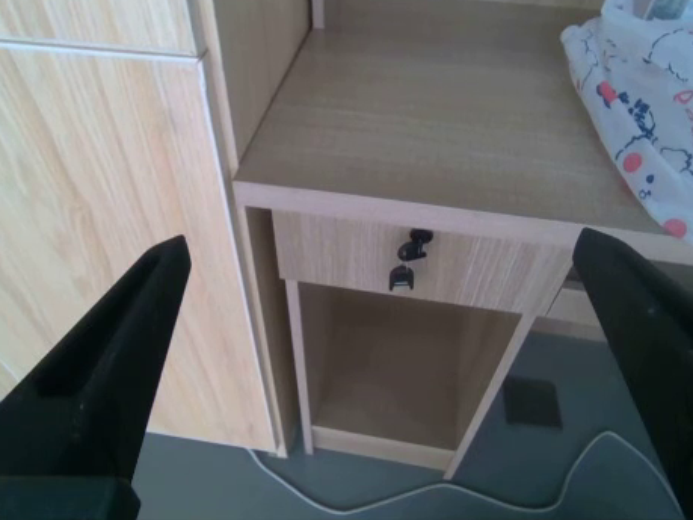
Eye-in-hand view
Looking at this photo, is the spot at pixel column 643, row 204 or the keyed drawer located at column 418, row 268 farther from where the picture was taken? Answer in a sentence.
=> Between the spot at pixel column 643, row 204 and the keyed drawer located at column 418, row 268, the one lying at greater depth is the keyed drawer located at column 418, row 268.
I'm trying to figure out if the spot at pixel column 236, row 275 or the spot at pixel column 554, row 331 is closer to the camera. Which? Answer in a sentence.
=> For the spot at pixel column 236, row 275 versus the spot at pixel column 554, row 331, closer to the camera is the spot at pixel column 236, row 275.
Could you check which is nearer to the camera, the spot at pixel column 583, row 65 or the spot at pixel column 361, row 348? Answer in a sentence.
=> Between the spot at pixel column 583, row 65 and the spot at pixel column 361, row 348, the one that comes first in depth is the spot at pixel column 583, row 65.
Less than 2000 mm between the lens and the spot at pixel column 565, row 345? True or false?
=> True
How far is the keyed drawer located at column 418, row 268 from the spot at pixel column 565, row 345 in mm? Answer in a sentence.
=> The actual distance between the keyed drawer located at column 418, row 268 and the spot at pixel column 565, row 345 is close to 828 mm.
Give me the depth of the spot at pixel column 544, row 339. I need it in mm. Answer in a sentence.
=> Looking through the camera, the spot at pixel column 544, row 339 is about 1190 mm away.
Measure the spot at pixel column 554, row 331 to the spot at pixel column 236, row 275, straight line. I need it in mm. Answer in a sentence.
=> As the crow flies, the spot at pixel column 554, row 331 to the spot at pixel column 236, row 275 is 913 mm.
